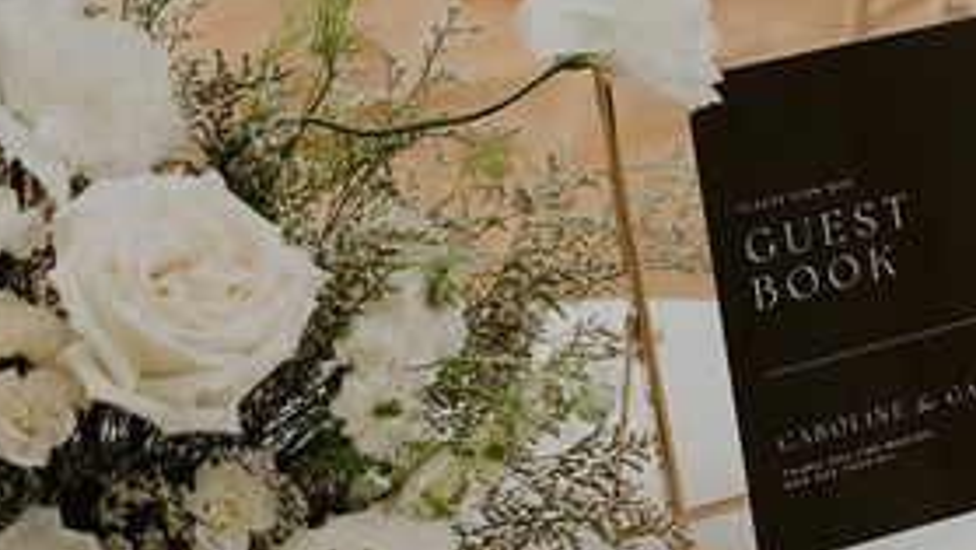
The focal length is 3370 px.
distance camera the black sign card near (893, 282)
[A] 1.87 meters [B] 2.88 meters [C] 1.21 meters
[C]
